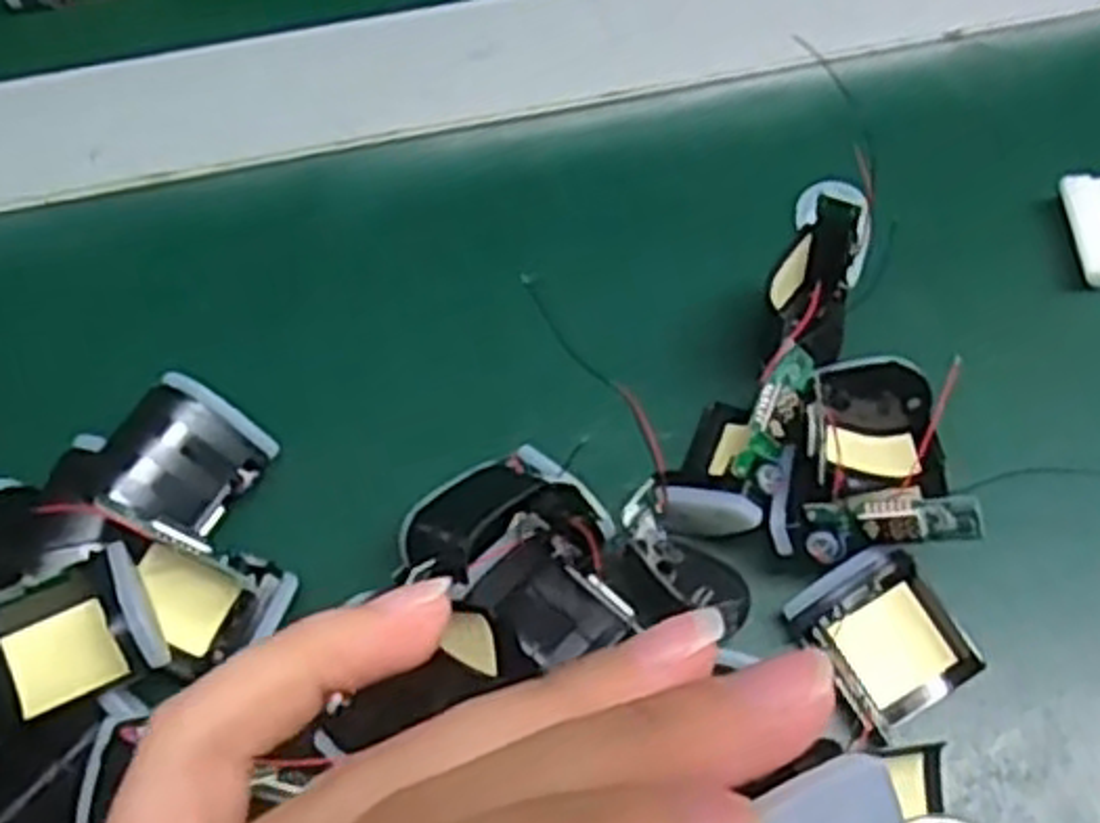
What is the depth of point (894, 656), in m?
0.295
